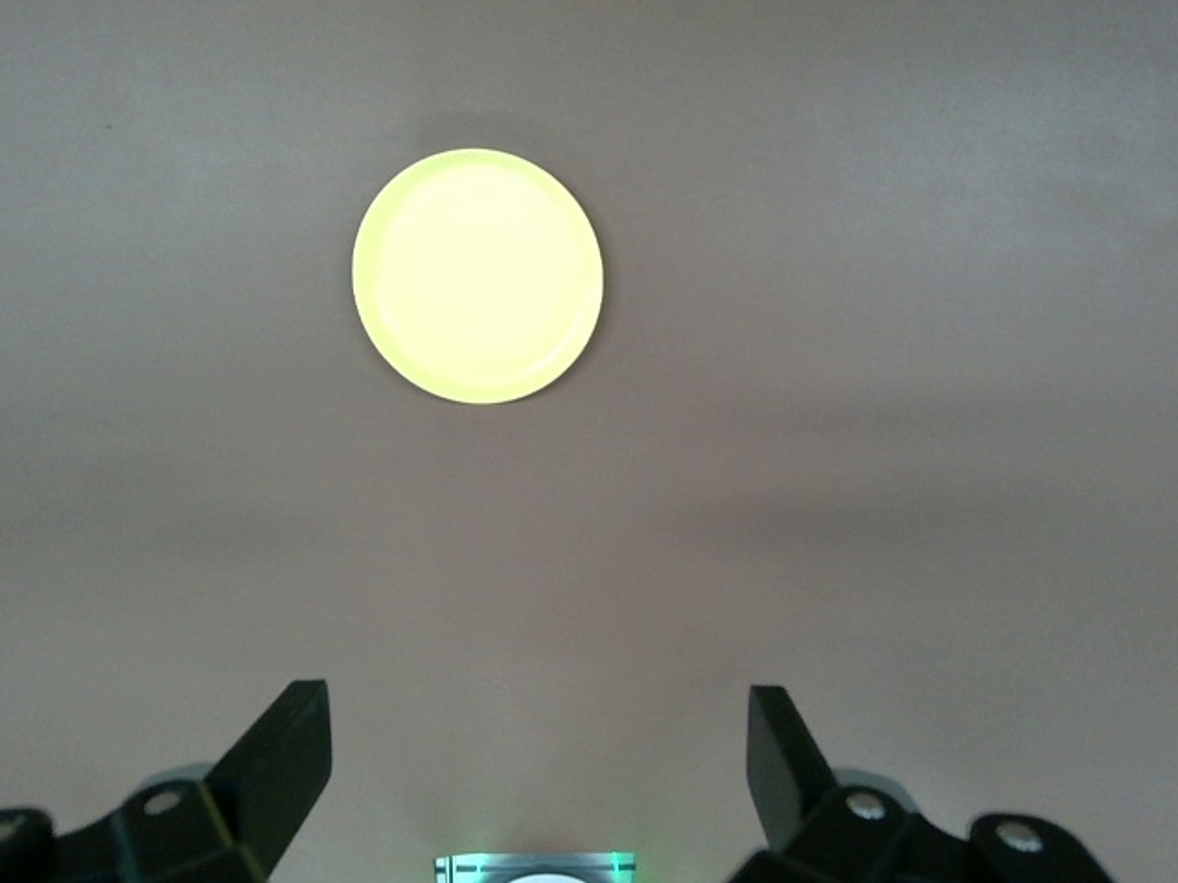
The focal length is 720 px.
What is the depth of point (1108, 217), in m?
0.546
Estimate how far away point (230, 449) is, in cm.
57.3
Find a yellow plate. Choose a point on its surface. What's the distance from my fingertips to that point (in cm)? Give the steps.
Where the fingertips would meet: pixel (546, 703), depth ≈ 16.4 cm
Yellow plate: pixel (475, 258), depth ≈ 53.7 cm
Forward = object depth - fingertip depth = 53.7 - 16.4 = 37.3 cm
Right of the fingertips ≈ -7.8 cm
Down from the fingertips ≈ -20.0 cm
Straight-line distance = √(forward² + right² + down²) = √(37.3² + (-7.8)² + (-20.0)²) = 43.0 cm
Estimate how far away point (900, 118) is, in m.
0.522
